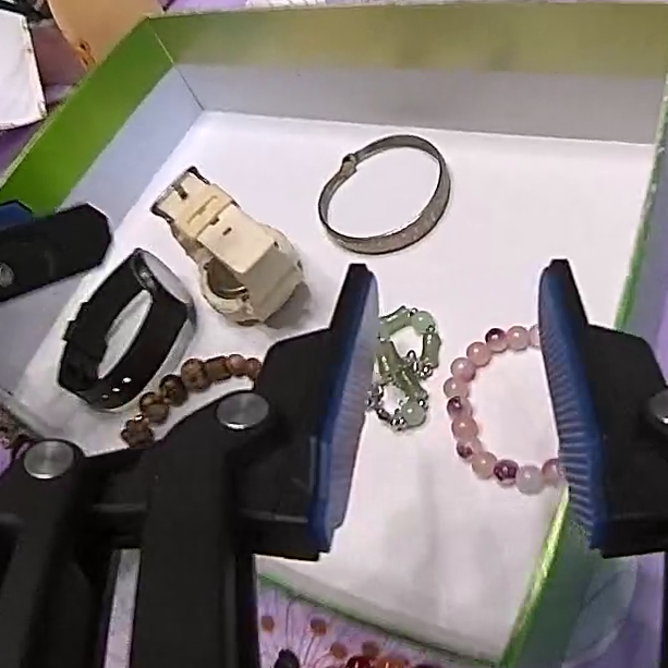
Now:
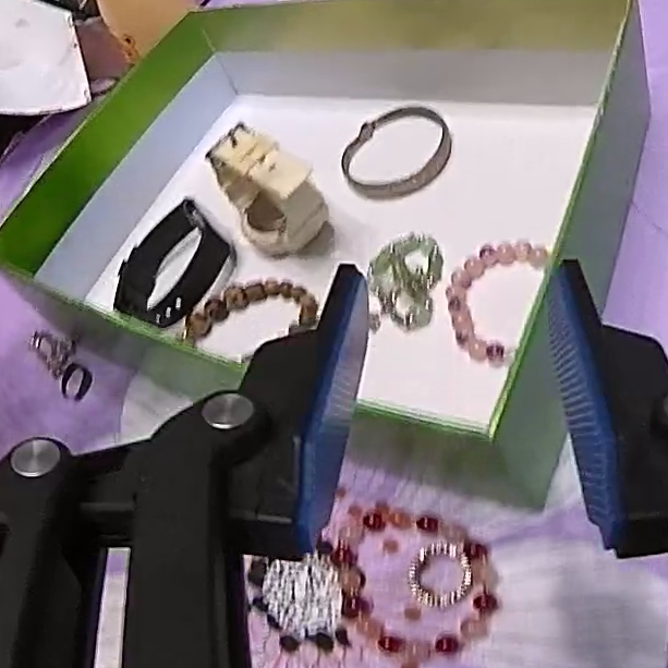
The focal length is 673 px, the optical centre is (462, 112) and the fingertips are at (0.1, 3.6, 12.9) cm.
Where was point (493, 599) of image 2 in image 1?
out of view
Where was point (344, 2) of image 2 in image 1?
[323, 9]
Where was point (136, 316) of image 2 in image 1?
[84, 390]
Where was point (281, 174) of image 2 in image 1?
[238, 241]
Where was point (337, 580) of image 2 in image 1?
out of view
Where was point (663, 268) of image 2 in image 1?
out of view
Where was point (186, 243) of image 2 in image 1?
[136, 305]
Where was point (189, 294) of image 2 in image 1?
[139, 370]
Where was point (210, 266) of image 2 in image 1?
[164, 334]
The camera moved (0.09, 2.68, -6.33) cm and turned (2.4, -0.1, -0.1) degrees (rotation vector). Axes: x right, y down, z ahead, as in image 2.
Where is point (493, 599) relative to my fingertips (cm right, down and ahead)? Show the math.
Same point in image 1: out of view, so can't triangulate
Depth ≈ 17.4 cm
Right of the camera ≈ 1.0 cm
Down from the camera ≈ 15.6 cm
Offset = (right, down, depth) - fingertips = (1.0, 15.6, 17.4) - (0.1, 3.6, 12.9) = (0.9, 12.0, 4.5) cm
Would closing now pinch that exact spot? no
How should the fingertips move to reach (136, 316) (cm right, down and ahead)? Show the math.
Same point in image 1: (84, 390)
Lens distortion: too large to triangulate
Depth ≈ 29.6 cm
Right of the camera ≈ -16.2 cm
Down from the camera ≈ 10.2 cm
Offset = (right, down, depth) - fingertips = (-16.2, 10.2, 29.6) - (0.1, 3.6, 12.9) = (-16.3, 6.6, 16.7) cm
Would closing now pinch that exact spot? no
